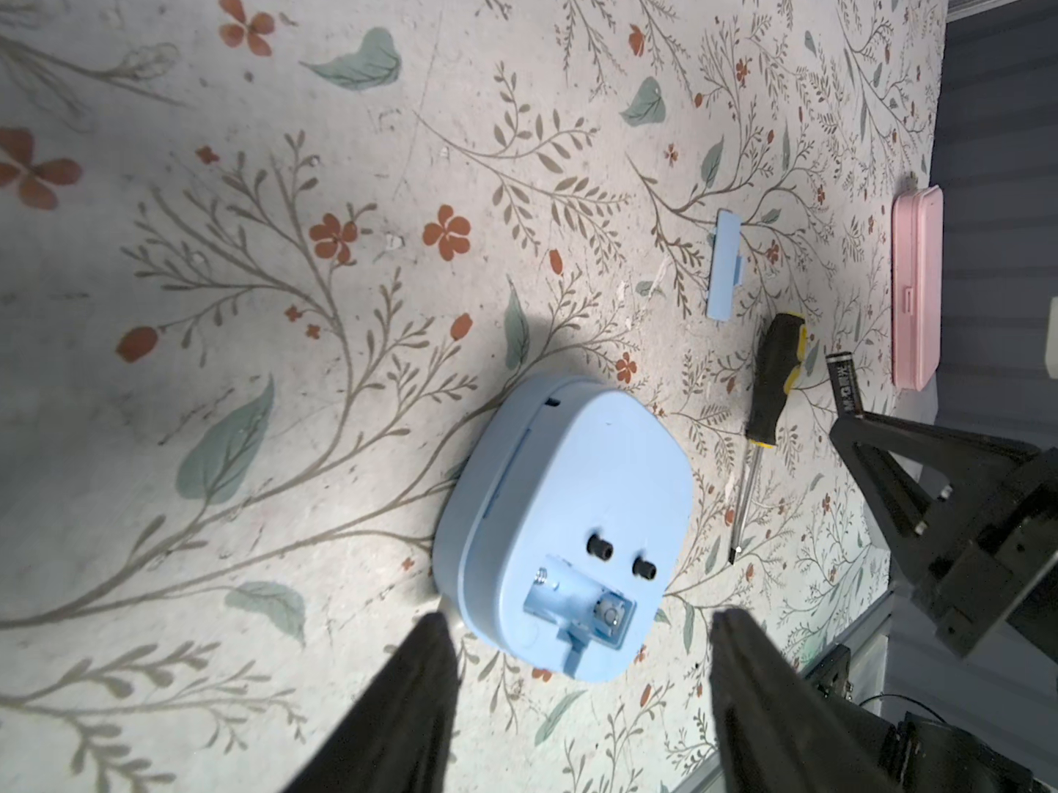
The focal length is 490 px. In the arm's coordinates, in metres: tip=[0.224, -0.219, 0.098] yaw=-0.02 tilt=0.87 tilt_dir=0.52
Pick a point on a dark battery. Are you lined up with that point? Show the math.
Dark battery: pixel (842, 385)
Going straight down, the gripper lands at: (389, 518)
Offset right in the picture: about 0.230 m
Offset up in the picture: about 0.024 m
Picture right, in the arm's axes = (cos(yaw), sin(yaw)) = (cos(-0.02), sin(-0.02)) = (1.000, -0.020)
Picture up, in the arm's axes = (-sin(yaw), cos(yaw)) = (0.020, 1.000)
Move = offset right * picture right + offset up * picture up = 0.230 * (1.000, -0.020) + 0.024 * (0.020, 1.000) = (0.230, 0.019) m
Target = tip + move = (0.224, -0.219) + (0.230, 0.019) = (0.454, -0.200) m
Length of the move = sqrt(0.230^2 + 0.019^2) = 0.231 m
Lined up (within 0.02 m)? 0.231 >= 0.02, so no
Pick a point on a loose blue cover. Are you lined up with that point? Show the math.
Loose blue cover: pixel (726, 265)
Going straight down, the gripper lands at: (389, 518)
Offset right in the picture: about 0.194 m
Offset up in the picture: about 0.086 m
Picture right, in the arm's axes = (cos(yaw), sin(yaw)) = (cos(-0.02), sin(-0.02)) = (1.000, -0.020)
Picture up, in the arm's axes = (-sin(yaw), cos(yaw)) = (0.020, 1.000)
Move = offset right * picture right + offset up * picture up = 0.194 * (1.000, -0.020) + 0.086 * (0.020, 1.000) = (0.196, 0.082) m
Target = tip + move = (0.224, -0.219) + (0.196, 0.082) = (0.420, -0.137) m
Length of the move = sqrt(0.196^2 + 0.082^2) = 0.212 m
Lined up (within 0.02 m)? 0.212 >= 0.02, so no
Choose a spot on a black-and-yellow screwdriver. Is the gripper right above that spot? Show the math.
Black-and-yellow screwdriver: pixel (773, 381)
Going straight down, the gripper lands at: (389, 518)
Offset right in the picture: about 0.232 m
Offset up in the picture: about 0.023 m
Picture right, in the arm's axes = (cos(yaw), sin(yaw)) = (cos(-0.02), sin(-0.02)) = (1.000, -0.020)
Picture up, in the arm's axes = (-sin(yaw), cos(yaw)) = (0.020, 1.000)
Move = offset right * picture right + offset up * picture up = 0.232 * (1.000, -0.020) + 0.023 * (0.020, 1.000) = (0.232, 0.018) m
Target = tip + move = (0.224, -0.219) + (0.232, 0.018) = (0.456, -0.201) m
Length of the move = sqrt(0.232^2 + 0.018^2) = 0.233 m
Lined up (within 0.02 m)? 0.233 >= 0.02, so no
